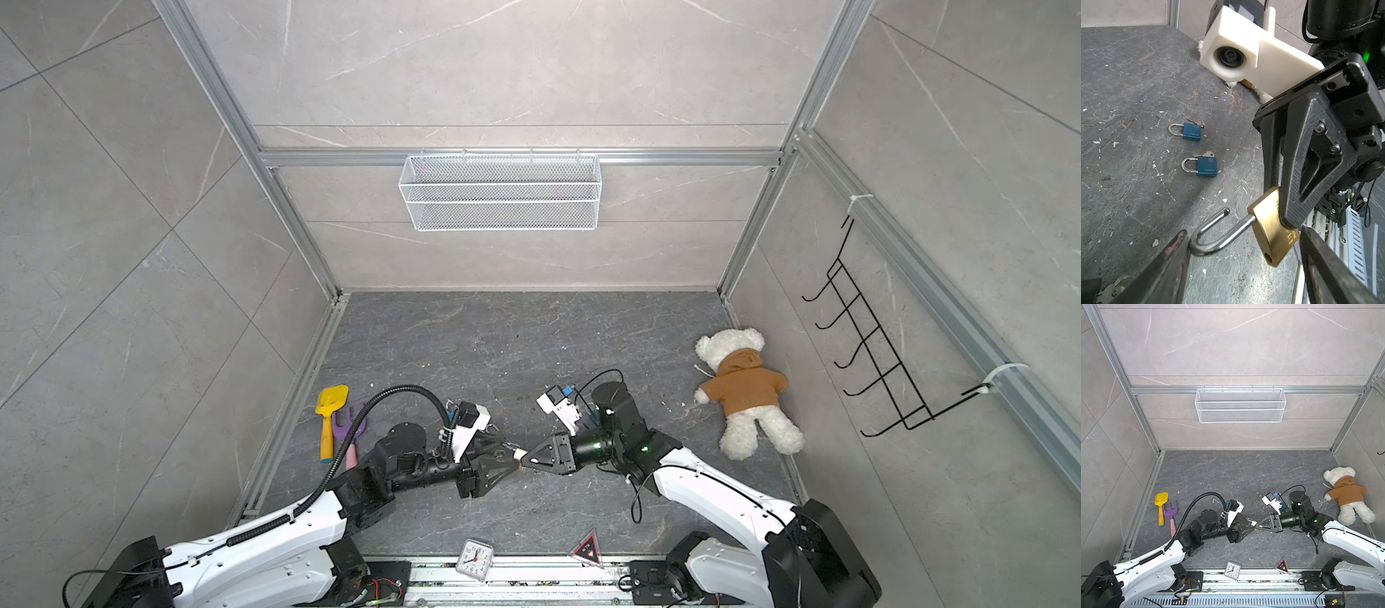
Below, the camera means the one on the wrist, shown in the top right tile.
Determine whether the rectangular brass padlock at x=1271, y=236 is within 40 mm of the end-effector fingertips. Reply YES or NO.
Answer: YES
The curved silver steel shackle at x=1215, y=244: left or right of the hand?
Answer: left
